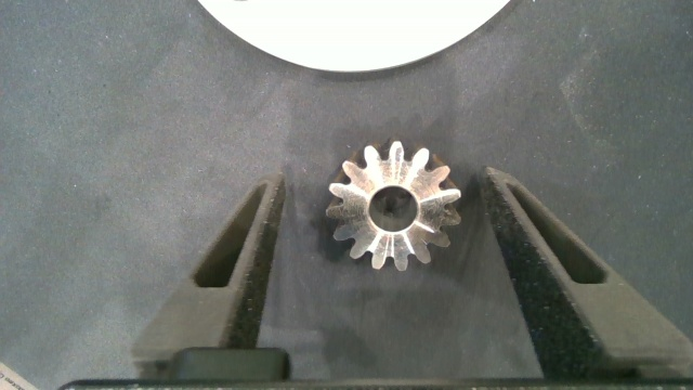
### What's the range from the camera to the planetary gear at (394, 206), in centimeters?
12.2 cm

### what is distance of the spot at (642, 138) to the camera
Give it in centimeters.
12.0 cm

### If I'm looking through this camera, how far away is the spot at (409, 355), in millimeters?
151 mm

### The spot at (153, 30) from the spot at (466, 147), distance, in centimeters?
12.2 cm

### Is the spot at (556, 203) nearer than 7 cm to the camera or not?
no

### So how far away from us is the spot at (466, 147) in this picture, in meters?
0.127 m

